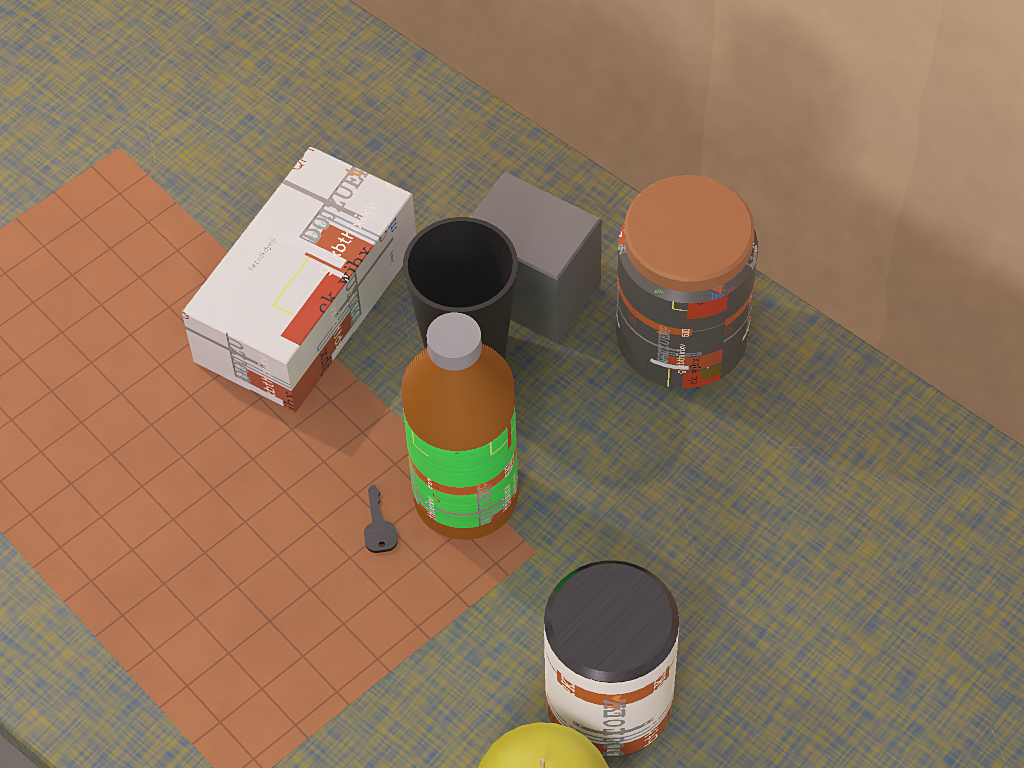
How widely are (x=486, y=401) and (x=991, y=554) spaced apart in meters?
0.331

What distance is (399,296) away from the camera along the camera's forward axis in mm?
1597

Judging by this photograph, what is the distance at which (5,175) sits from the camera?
1655 mm

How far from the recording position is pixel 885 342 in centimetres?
190.7

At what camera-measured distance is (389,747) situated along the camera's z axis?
4.700 feet

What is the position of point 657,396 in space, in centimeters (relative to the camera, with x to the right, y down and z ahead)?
(9.1, 0.8, 155.4)

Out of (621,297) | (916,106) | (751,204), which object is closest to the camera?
(621,297)

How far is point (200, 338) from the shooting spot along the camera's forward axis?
1.540 m

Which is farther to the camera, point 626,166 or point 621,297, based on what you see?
point 626,166

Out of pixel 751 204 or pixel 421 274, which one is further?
pixel 751 204

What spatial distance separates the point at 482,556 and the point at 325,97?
0.370 meters

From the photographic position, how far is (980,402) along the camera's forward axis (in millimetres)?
1873

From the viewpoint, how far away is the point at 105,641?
4.829ft

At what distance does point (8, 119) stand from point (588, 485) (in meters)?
0.485

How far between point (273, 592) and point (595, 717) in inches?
8.94

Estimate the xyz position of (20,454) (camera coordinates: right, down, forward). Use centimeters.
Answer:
(-30.6, 4.4, 154.1)

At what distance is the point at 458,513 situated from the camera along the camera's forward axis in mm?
1475
